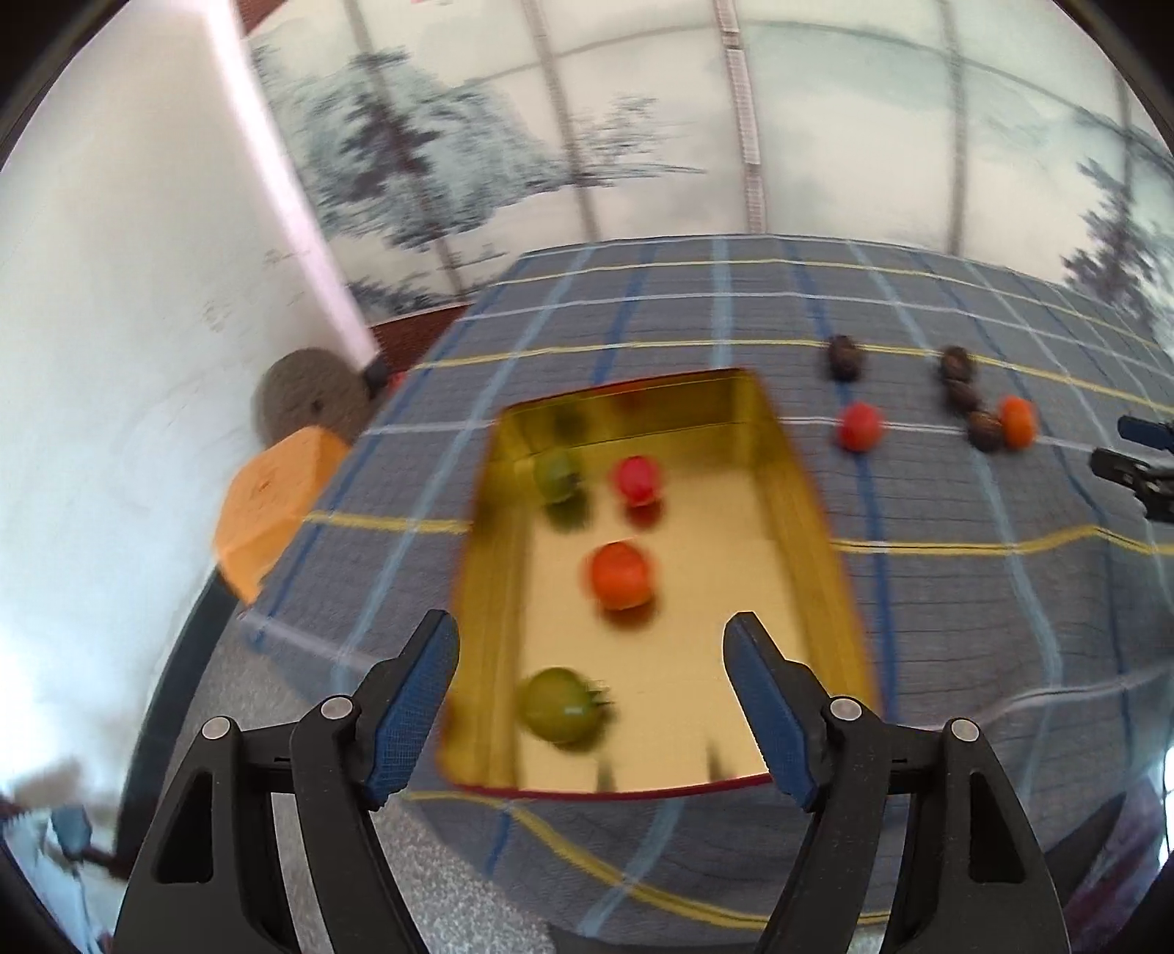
Query: To bring the red fruit at pixel (862, 425) to the middle of the view, should the viewport pan left or right?
A: left
B: right
Result: B
Query: In a swap of the red tomato at pixel (621, 571) and the red fruit at pixel (862, 425), is the red fruit at pixel (862, 425)'s trip across the image toward the left or right?
A: left
B: right
Result: A
Query: If a sideways scanning beam hits the red tomato at pixel (621, 571) after the dark fruit at pixel (845, 359), is it travelling toward the left or right?
A: left
B: right
Result: A
Query: Should someone behind the camera, looking the same way, grab the dark fruit at pixel (845, 359) with their right or left hand to avoid reaching across their body?
A: right
B: left
Result: A
